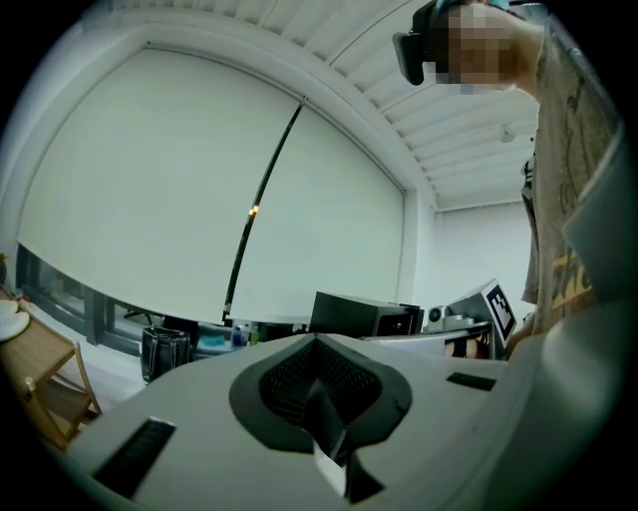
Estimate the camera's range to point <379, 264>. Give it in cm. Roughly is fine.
147 cm
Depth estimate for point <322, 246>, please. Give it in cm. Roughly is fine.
105 cm
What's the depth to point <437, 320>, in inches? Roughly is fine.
6 in
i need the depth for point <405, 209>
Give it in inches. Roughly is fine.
74 in
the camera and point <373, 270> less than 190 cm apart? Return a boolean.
true
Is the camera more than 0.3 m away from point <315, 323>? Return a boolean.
true
